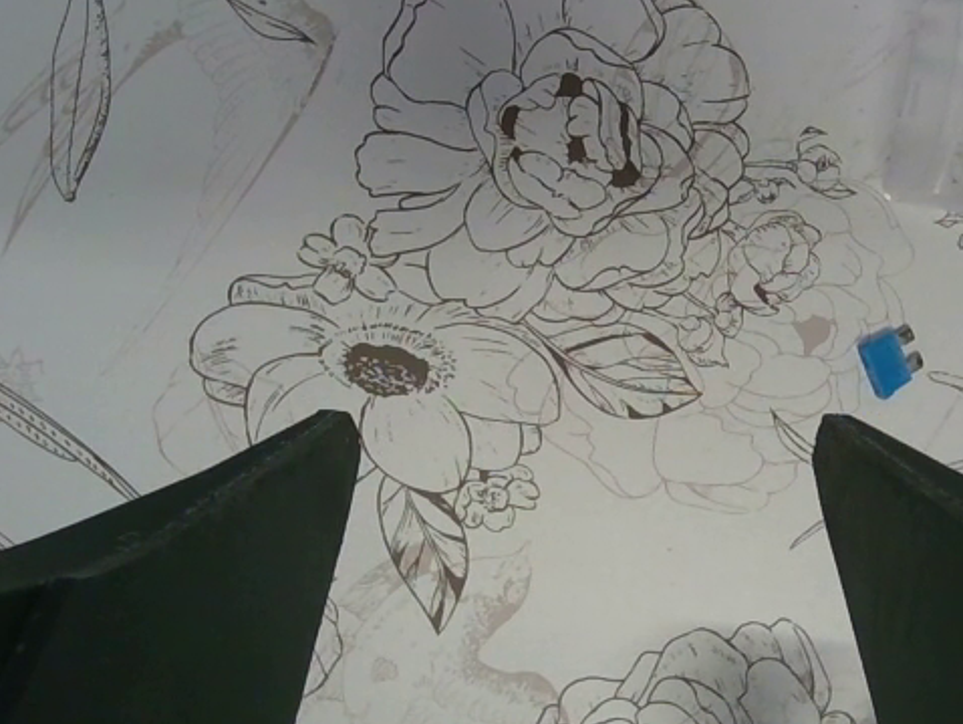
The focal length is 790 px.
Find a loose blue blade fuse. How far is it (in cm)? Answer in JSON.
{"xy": [887, 366], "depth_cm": 25.1}
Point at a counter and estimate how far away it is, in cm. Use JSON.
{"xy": [129, 251], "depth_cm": 20.0}
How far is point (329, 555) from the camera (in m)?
0.136
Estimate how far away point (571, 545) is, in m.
0.242
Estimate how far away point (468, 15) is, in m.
0.207
